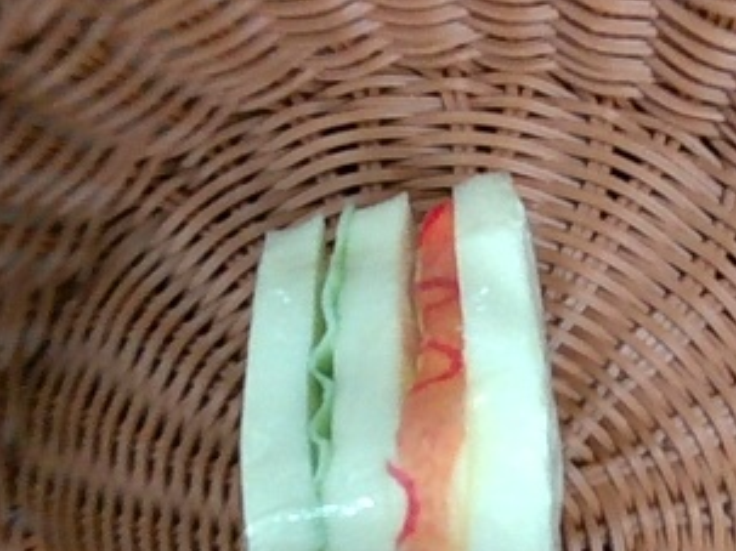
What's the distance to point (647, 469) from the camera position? about 20.8 cm
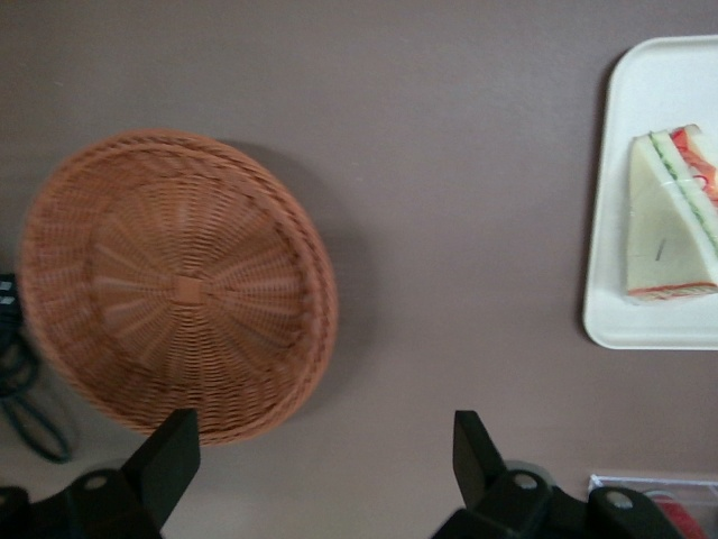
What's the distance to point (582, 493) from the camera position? about 45.9 cm
